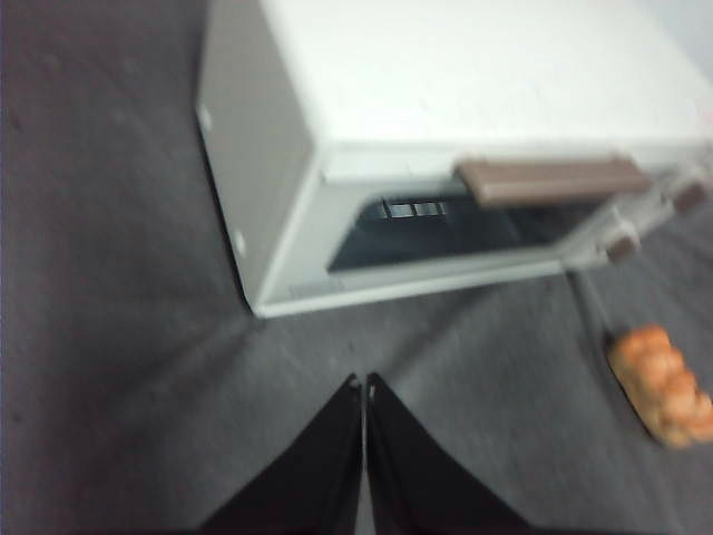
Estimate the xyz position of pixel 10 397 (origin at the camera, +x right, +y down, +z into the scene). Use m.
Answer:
(-0.213, 0.078, 0.305)

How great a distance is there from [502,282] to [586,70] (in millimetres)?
224

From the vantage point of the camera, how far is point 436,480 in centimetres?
7.5

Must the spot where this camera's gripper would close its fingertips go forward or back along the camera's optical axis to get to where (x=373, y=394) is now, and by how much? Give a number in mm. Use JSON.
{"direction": "back", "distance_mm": 18}

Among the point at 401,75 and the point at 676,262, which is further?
the point at 676,262

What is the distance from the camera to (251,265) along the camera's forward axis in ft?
1.11

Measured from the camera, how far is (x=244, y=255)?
349 millimetres

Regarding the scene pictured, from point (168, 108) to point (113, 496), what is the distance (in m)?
0.34

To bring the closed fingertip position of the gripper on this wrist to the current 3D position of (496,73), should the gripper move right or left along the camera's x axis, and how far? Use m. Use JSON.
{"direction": "right", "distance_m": 0.074}

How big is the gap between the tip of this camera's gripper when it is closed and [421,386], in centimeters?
29.4

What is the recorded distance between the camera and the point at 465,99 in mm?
266

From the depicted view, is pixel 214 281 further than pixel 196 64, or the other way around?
pixel 196 64

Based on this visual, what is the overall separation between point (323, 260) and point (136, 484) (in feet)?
0.57

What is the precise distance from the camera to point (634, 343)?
1.554 ft

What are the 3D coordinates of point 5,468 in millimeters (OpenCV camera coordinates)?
(-203, 113, 284)

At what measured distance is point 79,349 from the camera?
0.33m

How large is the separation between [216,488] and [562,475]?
267mm

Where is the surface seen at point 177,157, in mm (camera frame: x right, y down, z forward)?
(-165, -98, 448)

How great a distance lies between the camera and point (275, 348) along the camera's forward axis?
382mm

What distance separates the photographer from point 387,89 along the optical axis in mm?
248

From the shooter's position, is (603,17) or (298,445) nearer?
(298,445)

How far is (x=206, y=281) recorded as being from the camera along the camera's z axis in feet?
1.29

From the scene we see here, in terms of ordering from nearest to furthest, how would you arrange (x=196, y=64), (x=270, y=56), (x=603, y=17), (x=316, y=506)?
(x=316, y=506) → (x=270, y=56) → (x=603, y=17) → (x=196, y=64)

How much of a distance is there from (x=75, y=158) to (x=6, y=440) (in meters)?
0.23

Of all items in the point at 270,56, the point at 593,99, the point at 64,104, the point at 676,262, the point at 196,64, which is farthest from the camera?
the point at 676,262

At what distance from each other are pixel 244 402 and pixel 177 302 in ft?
0.30

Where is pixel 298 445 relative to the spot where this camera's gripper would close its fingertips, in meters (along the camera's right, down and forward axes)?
(-0.012, 0.000, -0.037)
